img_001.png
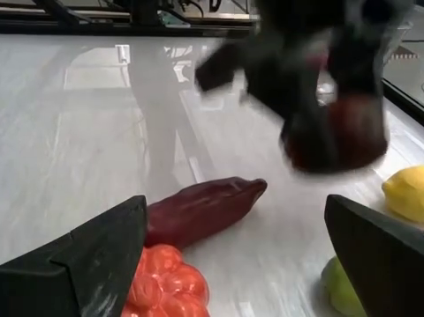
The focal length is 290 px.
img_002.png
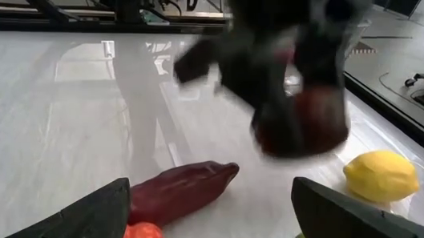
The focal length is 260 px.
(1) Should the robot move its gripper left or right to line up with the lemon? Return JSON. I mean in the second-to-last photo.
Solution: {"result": "right"}
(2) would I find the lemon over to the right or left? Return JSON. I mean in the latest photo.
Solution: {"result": "right"}
